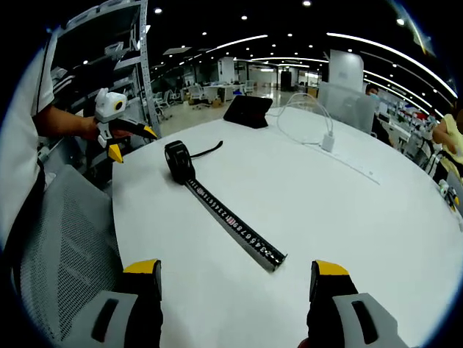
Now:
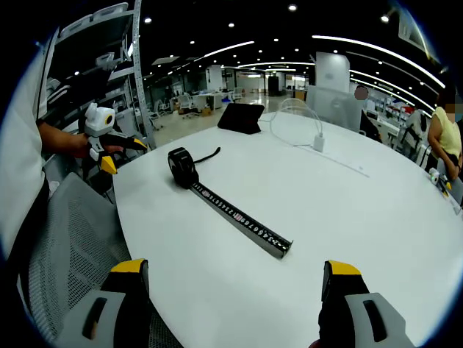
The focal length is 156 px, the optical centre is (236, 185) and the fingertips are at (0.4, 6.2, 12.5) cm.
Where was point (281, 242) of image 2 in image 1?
[274, 254]
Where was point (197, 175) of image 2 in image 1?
[193, 170]
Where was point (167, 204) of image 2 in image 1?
[161, 200]
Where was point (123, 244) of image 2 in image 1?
[113, 238]
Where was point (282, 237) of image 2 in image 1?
[276, 248]
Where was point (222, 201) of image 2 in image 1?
[216, 202]
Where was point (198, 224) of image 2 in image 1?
[189, 225]
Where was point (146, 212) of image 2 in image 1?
[140, 207]
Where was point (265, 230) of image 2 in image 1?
[258, 239]
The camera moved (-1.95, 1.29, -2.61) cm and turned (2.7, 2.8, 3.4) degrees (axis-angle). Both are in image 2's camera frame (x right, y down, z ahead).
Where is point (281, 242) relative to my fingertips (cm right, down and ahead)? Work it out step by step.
Same point in image 1: (274, 254)
Lens distortion: small
With the camera's turn undone = (274, 254) rotated by (-2.7, -2.8, -3.4) degrees = (271, 260)
Disparity in y = 260 - 242 = 18 px
Pixels from centre = 260 - 185 = 75 px
Depth = (focal length · move down - pixels from centre · move ahead) / disparity = (156 · 1.29 - 75 · (-2.61)) / 18 = (201.24 - (-195.75)) / 18 = 396.99 / 18 = 22.1 cm
Right of the camera ≈ 6.9 cm
Down from the camera ≈ 8.8 cm
From the fingertips = (right, down, depth) - fingertips = (6.9, 8.8, 22.1) - (0.4, 6.2, 12.5) = (6.5, 2.6, 9.6) cm
Between the fingers? no
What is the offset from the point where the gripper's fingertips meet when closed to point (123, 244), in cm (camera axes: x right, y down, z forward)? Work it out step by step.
Same point in image 1: (113, 238)
Lens distortion: too large to triangulate
Depth ≈ 24.0 cm
Right of the camera ≈ -23.3 cm
Down from the camera ≈ 12.2 cm
From the fingertips = (right, down, depth) - fingertips = (-23.3, 12.2, 24.0) - (0.4, 6.2, 12.5) = (-23.7, 6.0, 11.5) cm
Between the fingers? no
